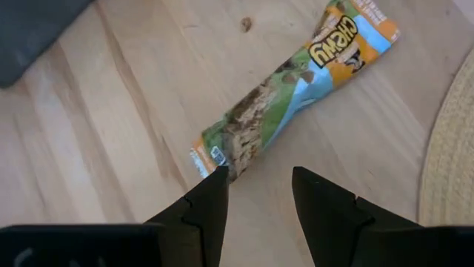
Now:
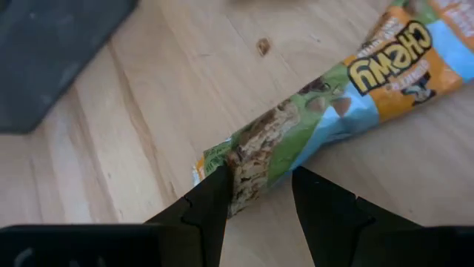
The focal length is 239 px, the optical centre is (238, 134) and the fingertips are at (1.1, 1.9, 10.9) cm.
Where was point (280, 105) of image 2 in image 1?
[263, 83]
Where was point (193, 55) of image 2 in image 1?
[183, 26]
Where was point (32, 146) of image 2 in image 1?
[14, 101]
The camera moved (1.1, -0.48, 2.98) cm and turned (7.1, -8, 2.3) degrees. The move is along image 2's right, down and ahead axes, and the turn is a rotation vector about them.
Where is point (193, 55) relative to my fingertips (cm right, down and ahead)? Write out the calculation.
Same point in image 1: (183, 26)
Lens distortion: small
Without the rotation = (183, 26) rotated by (-7.1, 8, -2.3) degrees = (216, 63)
Shift in x = 216 - 193 = 23 px
Pixels from centre = 216 - 238 = -22 px
Depth = (focal length * move right - pixels from centre * move ahead) / shift = (239 * 1.1 - (-22) * 2.98) / 23 = (262.9 - (-65.56)) / 23 = 328.46 / 23 = 14.3 cm
Right of the camera = (x - centre x) * depth / focal length = (193 - 238) * 14.3 / 239 = -2.7 cm
Down from the camera = (y - centre y) * depth / focal length = (55 - 134) * 14.3 / 239 = -4.7 cm
Offset = (right, down, depth) - fingertips = (-2.7, -4.7, 14.3) - (1.1, 1.9, 10.9) = (-3.8, -6.6, 3.4) cm
Between the fingers? no
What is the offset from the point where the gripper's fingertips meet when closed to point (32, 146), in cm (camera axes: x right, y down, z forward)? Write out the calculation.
Same point in image 1: (14, 101)
Lens distortion: small
Without the rotation = (14, 101) rotated by (-7.1, 8, -2.3) degrees = (70, 140)
Shift in x = 70 - 32 = 38 px
Pixels from centre = 70 - 238 = -168 px
Depth = (focal length * move right - pixels from centre * move ahead) / shift = (239 * 1.1 - (-168) * 2.98) / 38 = (262.9 - (-500.64)) / 38 = 763.54 / 38 = 20.1 cm
Right of the camera ~ -17.5 cm
Down from the camera ~ 1.0 cm
Offset = (right, down, depth) - fingertips = (-17.5, 1.0, 20.1) - (1.1, 1.9, 10.9) = (-18.6, -0.9, 9.2) cm
Between the fingers? no
